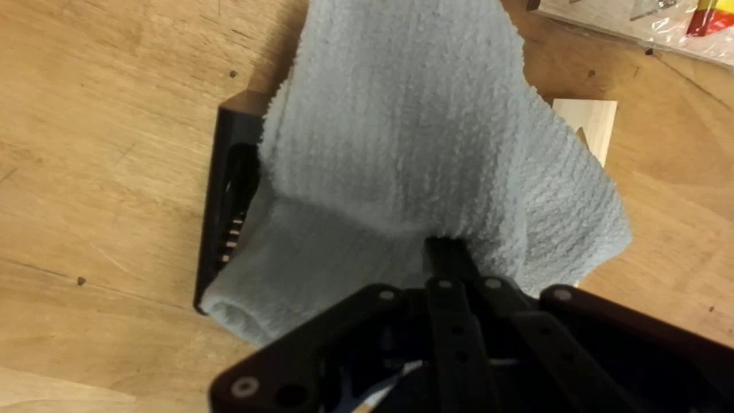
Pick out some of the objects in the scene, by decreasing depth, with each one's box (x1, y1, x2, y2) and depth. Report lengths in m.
1. light wooden block: [552, 99, 617, 166]; 0.300 m
2. light wooden block: [528, 0, 734, 67]; 0.287 m

